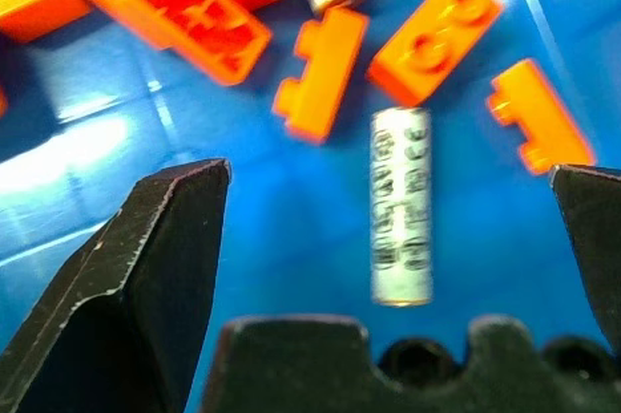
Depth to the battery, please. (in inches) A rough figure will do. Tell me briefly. The camera is separated from the battery by 5 inches.
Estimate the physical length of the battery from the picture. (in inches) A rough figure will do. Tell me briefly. Based on the photo, the length of the battery is estimated at 2 inches.
